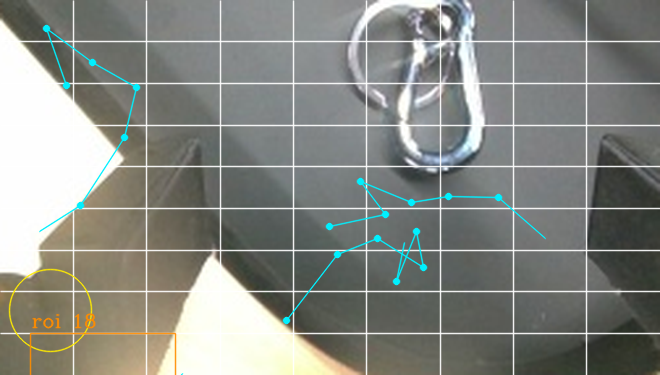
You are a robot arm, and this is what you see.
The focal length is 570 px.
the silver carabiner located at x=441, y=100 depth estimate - 15.3 cm.
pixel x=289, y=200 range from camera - 15.3 cm.
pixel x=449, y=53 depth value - 15.3 cm.
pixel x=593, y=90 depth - 15.2 cm.
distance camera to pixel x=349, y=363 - 13.8 cm.
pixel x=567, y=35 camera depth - 15.2 cm.
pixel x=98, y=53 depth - 15.6 cm.
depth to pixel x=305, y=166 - 15.3 cm.
